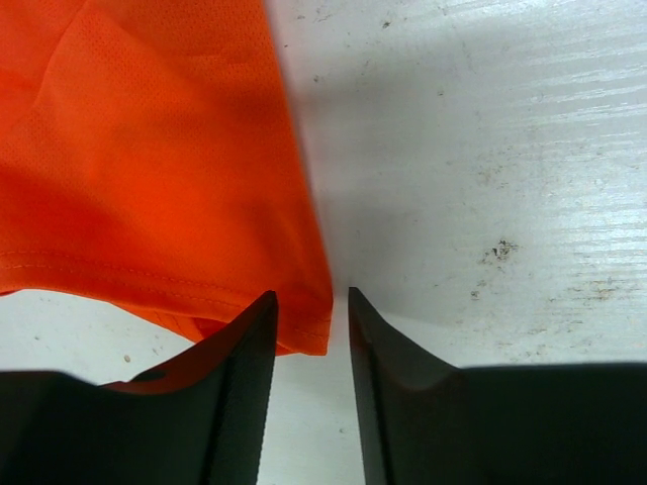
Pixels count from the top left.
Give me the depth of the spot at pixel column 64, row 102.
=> 15.2 cm
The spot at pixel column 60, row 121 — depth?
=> 15.7 cm
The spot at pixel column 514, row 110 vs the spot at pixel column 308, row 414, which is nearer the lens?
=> the spot at pixel column 514, row 110
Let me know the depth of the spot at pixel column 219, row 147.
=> 13.8 cm
